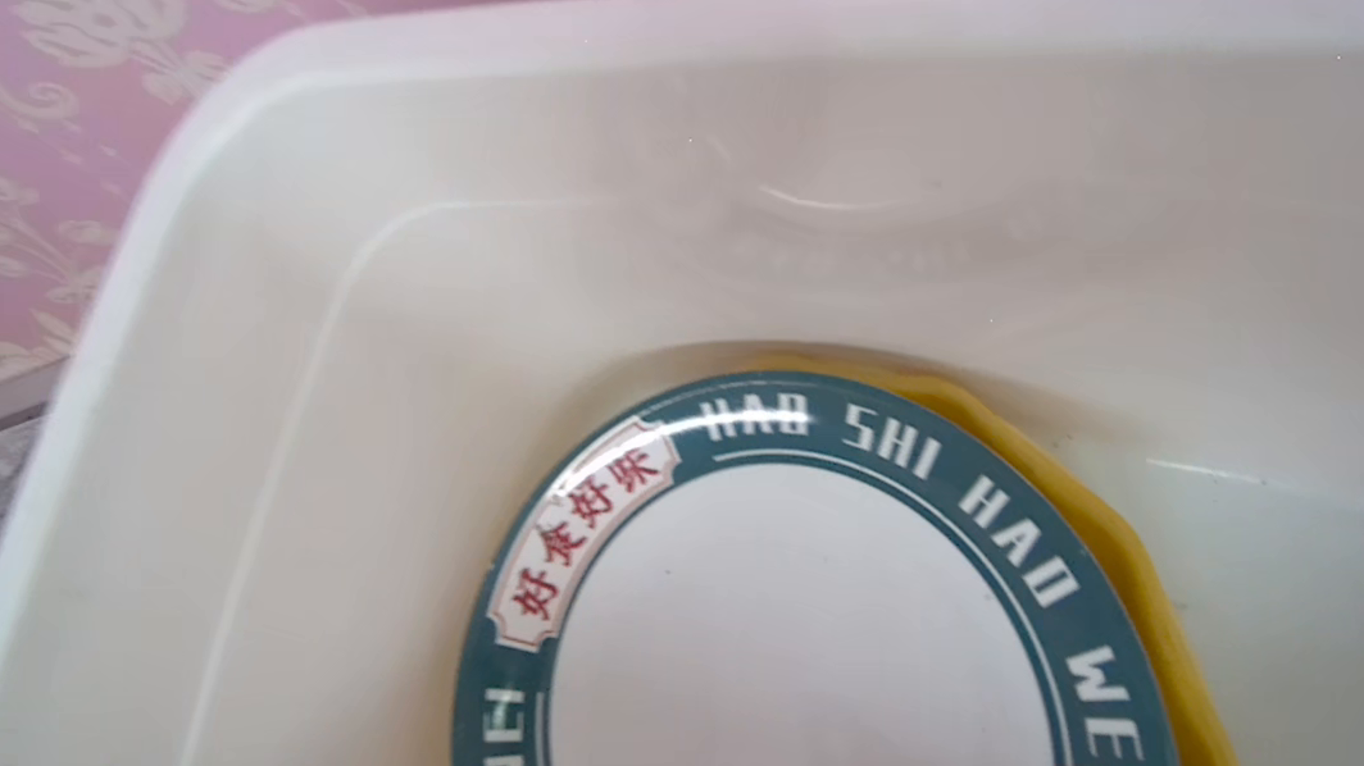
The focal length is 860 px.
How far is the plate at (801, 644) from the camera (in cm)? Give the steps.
True span ~ 18.5 cm
Edges: (453, 745), (1177, 745)
Apparent span = 1177 - 453 = 724 px
Depth = focal length * true span / apparent span = 860 * 18.5 / 724 = 22.0 cm
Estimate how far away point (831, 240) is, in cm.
18.5
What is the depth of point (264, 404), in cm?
20.9
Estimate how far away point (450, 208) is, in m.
0.207
